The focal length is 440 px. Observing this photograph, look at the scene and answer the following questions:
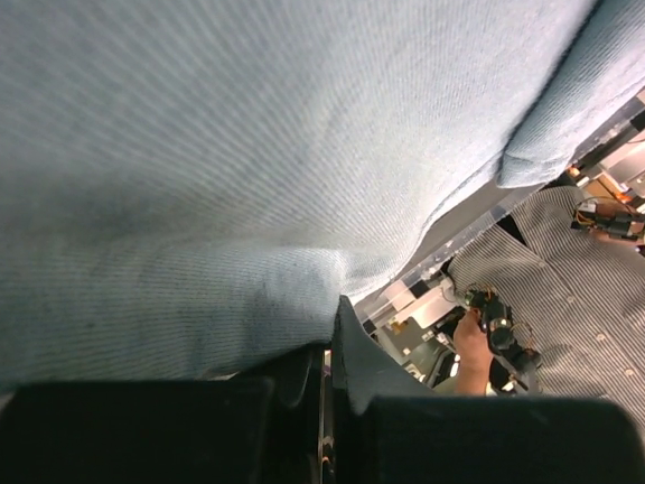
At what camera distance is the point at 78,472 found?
0.099 feet

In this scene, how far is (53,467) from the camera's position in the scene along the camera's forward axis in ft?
0.100

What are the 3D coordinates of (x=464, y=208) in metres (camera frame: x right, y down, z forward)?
(0.091, -0.021, 0.281)

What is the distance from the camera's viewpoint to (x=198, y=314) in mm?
76

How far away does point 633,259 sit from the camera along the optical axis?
0.864m

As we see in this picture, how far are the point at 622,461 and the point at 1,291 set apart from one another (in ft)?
0.189

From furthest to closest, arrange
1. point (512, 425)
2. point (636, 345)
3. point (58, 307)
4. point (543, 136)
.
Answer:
point (636, 345)
point (543, 136)
point (58, 307)
point (512, 425)

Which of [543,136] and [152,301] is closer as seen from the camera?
[152,301]

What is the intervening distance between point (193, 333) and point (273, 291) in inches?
0.88

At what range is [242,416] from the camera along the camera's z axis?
3.3cm

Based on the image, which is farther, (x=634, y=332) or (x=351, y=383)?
(x=634, y=332)

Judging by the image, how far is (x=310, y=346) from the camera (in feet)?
0.325

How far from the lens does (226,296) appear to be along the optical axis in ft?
0.265

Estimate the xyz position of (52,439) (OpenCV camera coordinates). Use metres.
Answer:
(-0.020, 0.015, 0.032)

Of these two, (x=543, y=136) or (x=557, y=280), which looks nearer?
(x=543, y=136)

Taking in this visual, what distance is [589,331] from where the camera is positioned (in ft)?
2.841

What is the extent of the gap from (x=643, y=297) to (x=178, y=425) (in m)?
1.030

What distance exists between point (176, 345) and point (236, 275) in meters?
0.017

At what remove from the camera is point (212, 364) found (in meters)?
0.081

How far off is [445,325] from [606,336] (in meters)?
0.344

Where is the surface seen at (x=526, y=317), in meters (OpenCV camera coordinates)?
(0.449, 0.166, 0.950)

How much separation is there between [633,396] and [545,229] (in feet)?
1.187

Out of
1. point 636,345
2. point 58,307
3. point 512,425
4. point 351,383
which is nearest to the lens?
point 512,425
